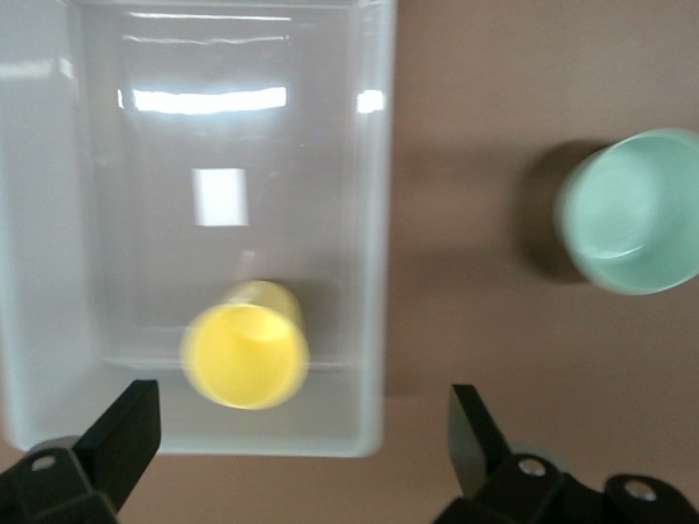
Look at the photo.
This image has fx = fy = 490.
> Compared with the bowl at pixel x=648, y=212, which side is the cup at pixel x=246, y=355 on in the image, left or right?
left
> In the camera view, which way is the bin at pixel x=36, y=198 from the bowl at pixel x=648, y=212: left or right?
left
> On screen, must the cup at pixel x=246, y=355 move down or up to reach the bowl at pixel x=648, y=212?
up
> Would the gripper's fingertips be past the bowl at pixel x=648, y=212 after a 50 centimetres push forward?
Yes
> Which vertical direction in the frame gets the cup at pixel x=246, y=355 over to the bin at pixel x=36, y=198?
up
